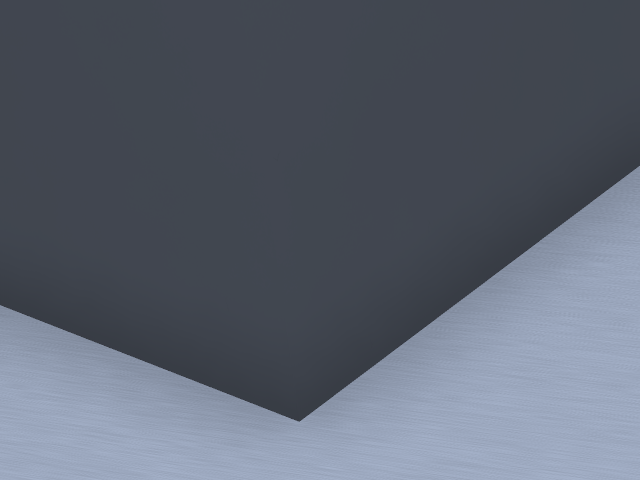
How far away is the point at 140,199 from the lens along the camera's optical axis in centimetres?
54.4

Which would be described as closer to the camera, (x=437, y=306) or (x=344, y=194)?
(x=344, y=194)

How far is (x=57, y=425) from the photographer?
553 mm

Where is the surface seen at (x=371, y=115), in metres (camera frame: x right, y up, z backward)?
(0.017, 0.040, -0.531)

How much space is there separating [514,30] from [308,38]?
0.113 m

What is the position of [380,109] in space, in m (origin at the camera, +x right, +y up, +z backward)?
(0.020, 0.042, -0.534)

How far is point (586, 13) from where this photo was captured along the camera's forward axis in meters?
0.618

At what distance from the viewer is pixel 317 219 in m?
0.522

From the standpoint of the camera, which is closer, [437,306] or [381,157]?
[381,157]

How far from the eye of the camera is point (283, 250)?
0.512 meters

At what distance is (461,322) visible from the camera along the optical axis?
22.94 inches

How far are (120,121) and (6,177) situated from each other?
77 millimetres

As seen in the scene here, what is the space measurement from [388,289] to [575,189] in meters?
0.117

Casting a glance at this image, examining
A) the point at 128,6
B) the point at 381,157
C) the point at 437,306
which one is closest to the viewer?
the point at 128,6

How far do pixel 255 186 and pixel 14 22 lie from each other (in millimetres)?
109

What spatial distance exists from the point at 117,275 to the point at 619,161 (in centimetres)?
21.7

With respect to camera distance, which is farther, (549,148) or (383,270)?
(549,148)

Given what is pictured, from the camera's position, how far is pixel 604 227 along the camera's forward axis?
2.079 feet

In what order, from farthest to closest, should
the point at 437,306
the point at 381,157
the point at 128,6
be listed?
the point at 437,306 → the point at 381,157 → the point at 128,6

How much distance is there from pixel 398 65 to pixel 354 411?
0.375ft

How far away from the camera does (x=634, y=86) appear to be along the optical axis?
2.162ft

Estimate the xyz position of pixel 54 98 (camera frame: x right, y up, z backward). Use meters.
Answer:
(-0.089, 0.047, -0.551)

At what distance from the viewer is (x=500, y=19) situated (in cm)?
57.5
